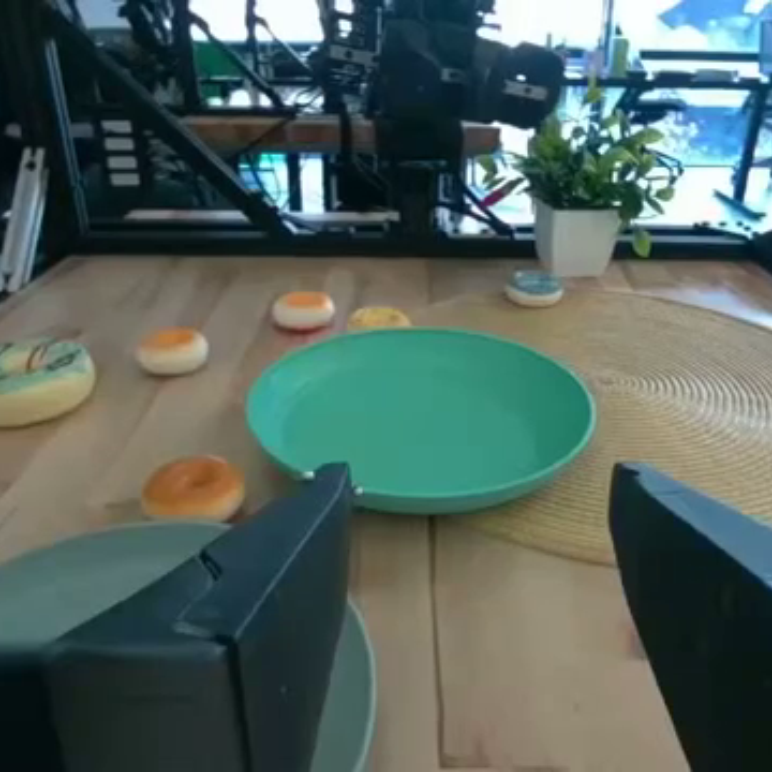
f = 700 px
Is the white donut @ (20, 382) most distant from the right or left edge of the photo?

Right

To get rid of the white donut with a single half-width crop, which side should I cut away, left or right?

Left

